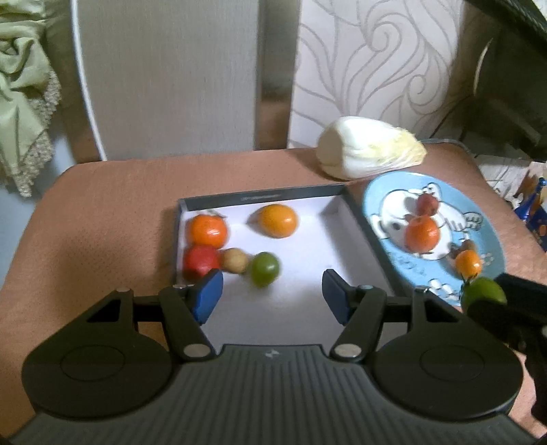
Q: Is the green lime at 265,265 too wide for the jaws at an opening of 50 mm?
A: no
Q: For grasp planning: is the width of the small tan fruit at 234,260 more than 11 mm?
A: yes
Q: What should the robot do to move the red fruit at 200,258 to where the small tan fruit at 234,260 is? Give the distances along the camera's left/right, up/down and forward/back. Use mm. Use signs: + is left and down and forward.
A: [-26, +3, +12]
Q: In camera terms, the target is the red fruit at 200,258: what left/right, up/down and forward/back move should the green lime at 265,265 make to get there? Use mm. Use signs: + is left and down and forward.
A: [+51, -5, -6]
